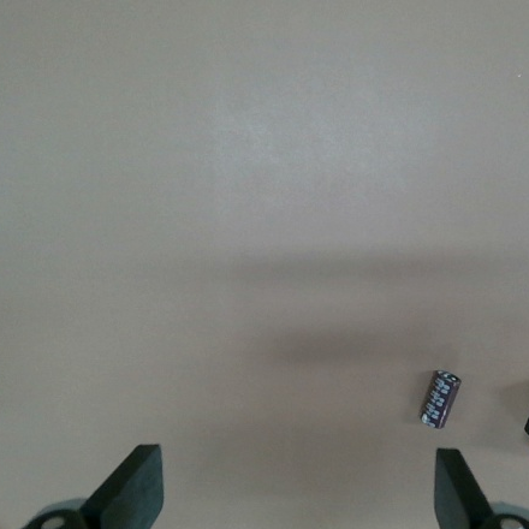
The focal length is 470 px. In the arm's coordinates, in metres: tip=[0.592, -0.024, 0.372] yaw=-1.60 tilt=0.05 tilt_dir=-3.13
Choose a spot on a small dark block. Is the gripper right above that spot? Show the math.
Small dark block: pixel (440, 398)
Going straight down, the gripper lands at: (320, 287)
Gap right in the image: about 0.138 m
Gap up in the image: about -0.128 m
Image right, in the arm's axes = (cos(yaw), sin(yaw)) = (cos(-1.60), sin(-1.60)) = (-0.029, -1.000)
Image up, in the arm's axes = (-sin(yaw), cos(yaw)) = (1.000, -0.029)
Move = gap right * image right + gap up * image up = 0.138 * (-0.029, -1.000) + (-0.128) * (1.000, -0.029) = (-0.132, -0.134) m
Target = tip + move = (0.592, -0.024) + (-0.132, -0.134) = (0.460, -0.158) m
Length of the move = sqrt((-0.132)^2 + (-0.134)^2) = 0.188 m
Lined up (within 0.02 m)? 0.188 >= 0.02, so no
